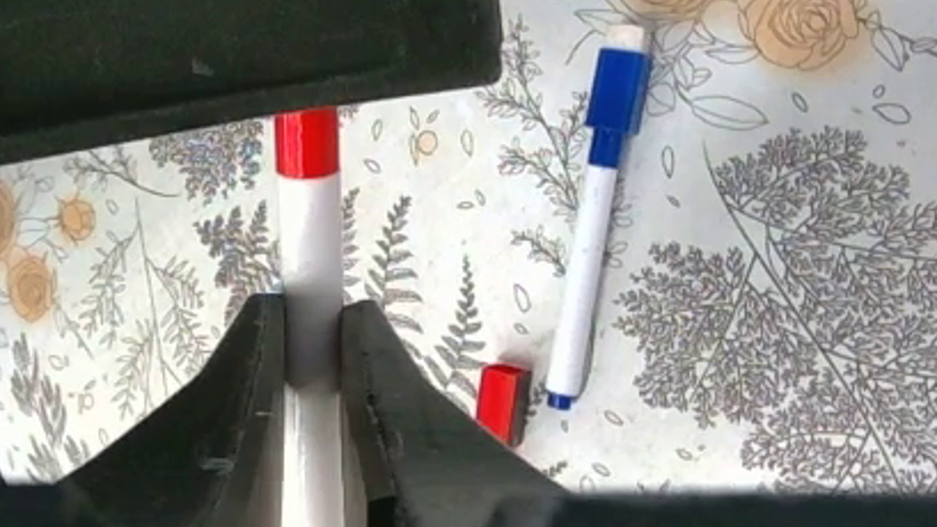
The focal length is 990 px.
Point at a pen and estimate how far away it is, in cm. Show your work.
Location: (619, 79)
Edge pixels: (552, 405), (631, 26)
Apparent size = √((631 − 552)² + (405 − 26)²) = 387 px
Physical size ≈ 11.1 cm
Depth = focal length × physical size / apparent size = 990 × 11.1 / 387 = 28.4 cm
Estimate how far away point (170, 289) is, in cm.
37.9
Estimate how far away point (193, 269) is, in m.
0.37
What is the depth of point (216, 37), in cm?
12.1
